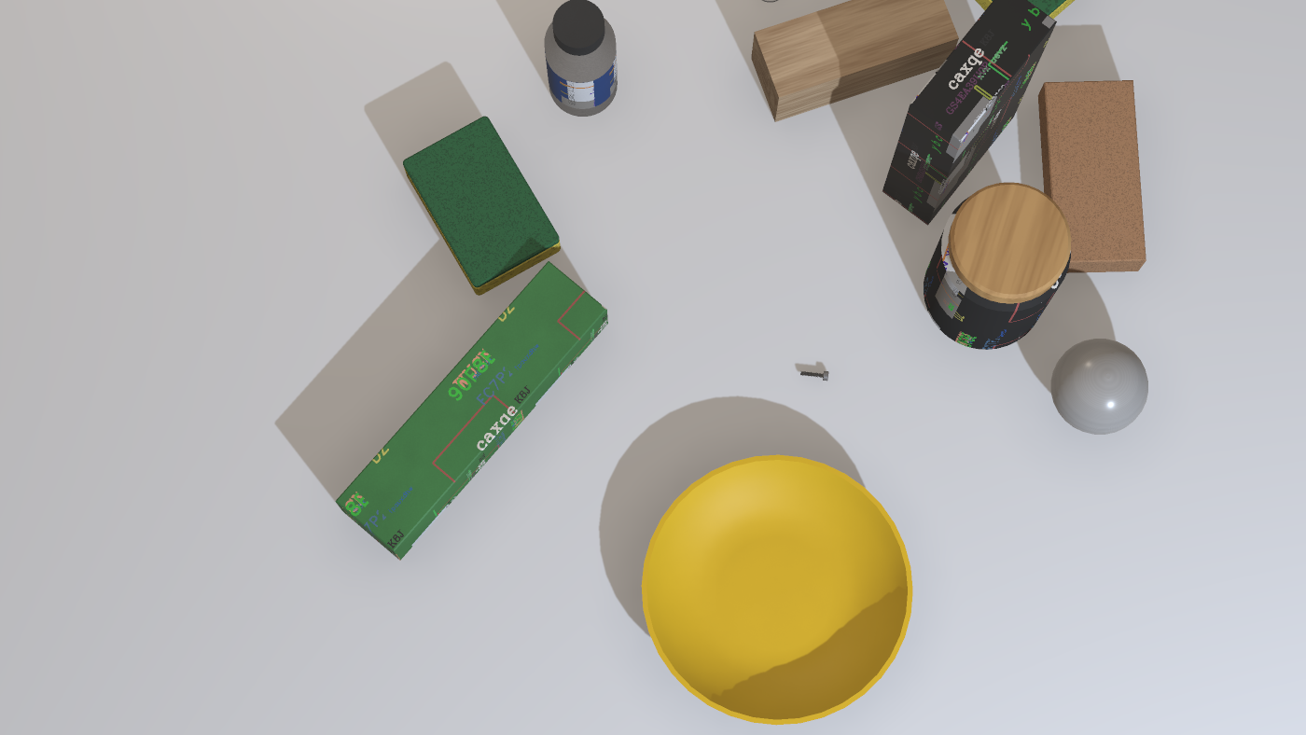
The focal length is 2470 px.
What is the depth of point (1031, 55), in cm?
136.0
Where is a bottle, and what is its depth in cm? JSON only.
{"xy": [581, 59], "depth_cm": 143.6}
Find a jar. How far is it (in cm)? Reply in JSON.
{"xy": [997, 265], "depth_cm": 137.6}
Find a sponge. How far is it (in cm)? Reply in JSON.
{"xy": [481, 205], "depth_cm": 148.1}
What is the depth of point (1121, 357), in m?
1.434
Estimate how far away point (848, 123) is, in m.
1.520
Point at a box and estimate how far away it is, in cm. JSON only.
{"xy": [473, 410], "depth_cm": 144.1}
